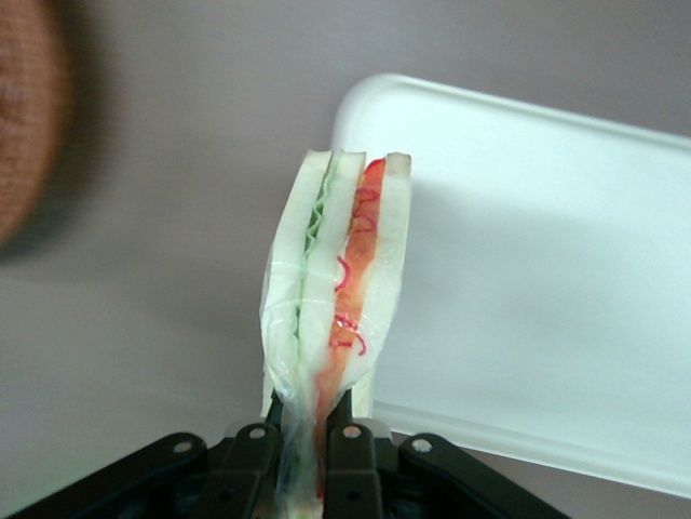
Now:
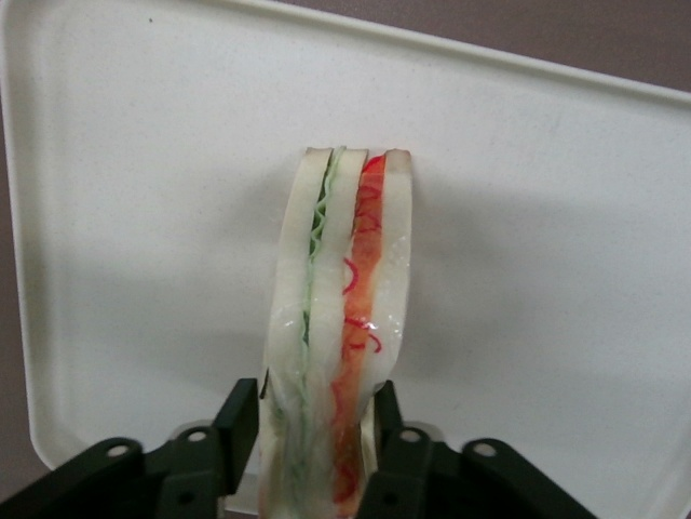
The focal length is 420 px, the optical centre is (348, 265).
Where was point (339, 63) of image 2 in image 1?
[545, 131]
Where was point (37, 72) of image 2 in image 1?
[344, 134]
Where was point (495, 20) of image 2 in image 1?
[655, 104]
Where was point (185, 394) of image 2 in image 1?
[396, 351]
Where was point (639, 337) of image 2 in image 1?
out of view
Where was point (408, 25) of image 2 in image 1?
[595, 108]
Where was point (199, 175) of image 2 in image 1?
[437, 200]
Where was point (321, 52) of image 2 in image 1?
[533, 124]
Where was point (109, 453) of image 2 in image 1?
on the gripper
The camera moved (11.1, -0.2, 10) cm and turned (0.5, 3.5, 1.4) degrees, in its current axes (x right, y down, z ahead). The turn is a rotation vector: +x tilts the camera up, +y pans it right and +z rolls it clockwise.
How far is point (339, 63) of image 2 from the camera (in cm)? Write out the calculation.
Match in image 1: (545, 131)
Lens distortion: small
Corrected for the turn = (545, 131) rotated by (-0.5, -3.5, -1.4) degrees = (511, 134)
Disparity in x = 511 - 339 = 172 px
Pixels from centre = 511 - 348 = 163 px
Depth = (focal length × move right - pixels from centre × move ahead) / disparity = (420 × 11.1 - 163 × 10) / 172 = (4662 - 1630) / 172 = 3032 / 172 = 17.6 cm
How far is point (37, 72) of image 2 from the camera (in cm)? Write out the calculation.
Match in image 1: (344, 134)
Lens distortion: small
Corrected for the turn = (344, 134) rotated by (-0.5, -3.5, -1.4) degrees = (315, 138)
Disparity in x = 315 - 37 = 278 px
Pixels from centre = 315 - 348 = -33 px
Depth = (focal length × move right - pixels from centre × move ahead) / disparity = (420 × 11.1 - (-33) × 10) / 278 = (4662 - (-330)) / 278 = 4992 / 278 = 18.0 cm
